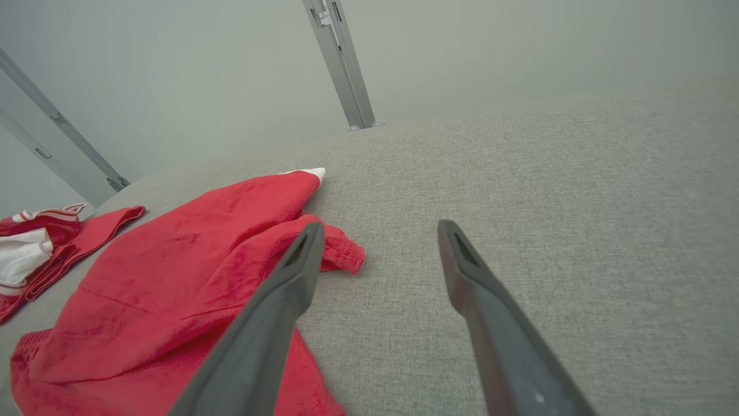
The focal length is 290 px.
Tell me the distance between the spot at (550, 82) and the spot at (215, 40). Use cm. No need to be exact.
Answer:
~75 cm
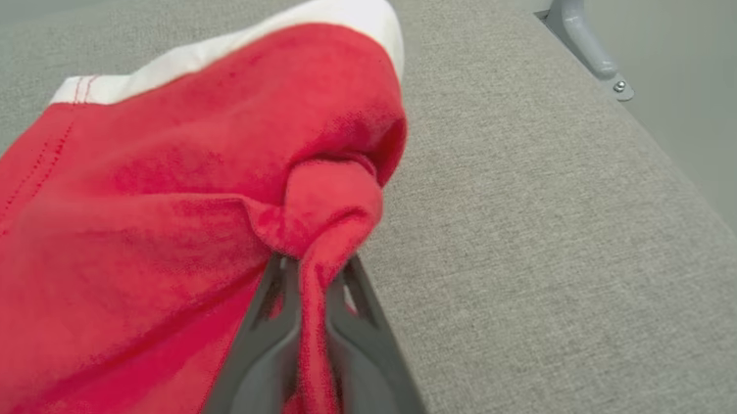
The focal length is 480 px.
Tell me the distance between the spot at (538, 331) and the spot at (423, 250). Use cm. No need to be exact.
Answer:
~5 cm
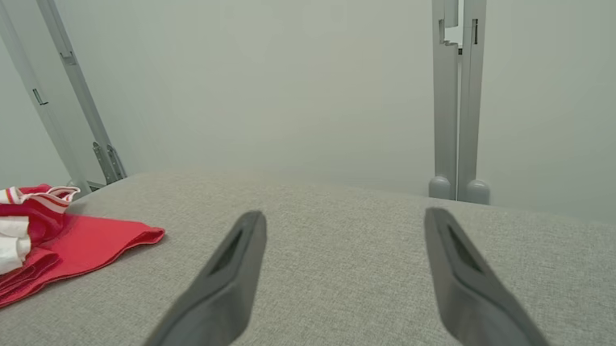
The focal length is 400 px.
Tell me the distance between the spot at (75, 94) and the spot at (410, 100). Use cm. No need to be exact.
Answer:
~99 cm
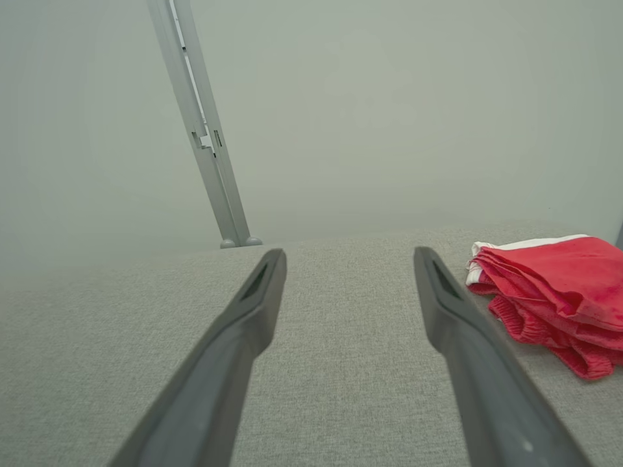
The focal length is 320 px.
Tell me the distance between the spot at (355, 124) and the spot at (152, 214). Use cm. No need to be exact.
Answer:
~54 cm
